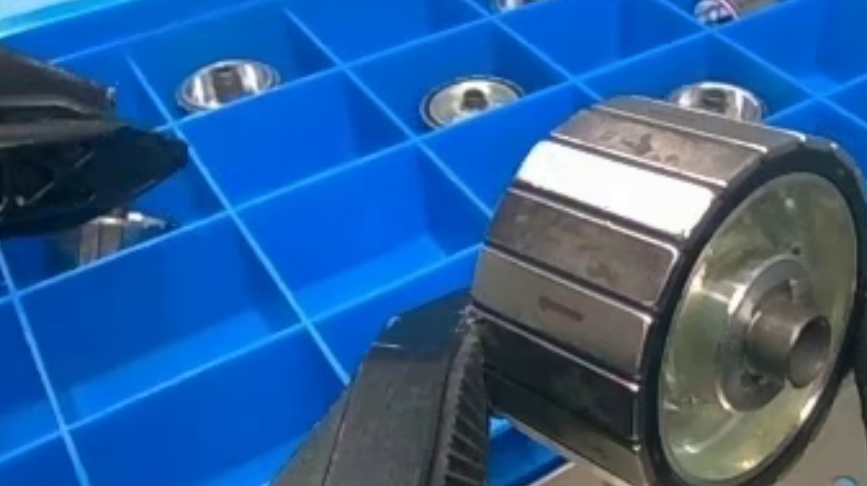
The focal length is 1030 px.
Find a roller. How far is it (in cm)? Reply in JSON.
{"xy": [670, 299], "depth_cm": 8.5}
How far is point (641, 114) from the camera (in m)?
0.101
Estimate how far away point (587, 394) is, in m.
0.090
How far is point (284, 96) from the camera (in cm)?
31.8
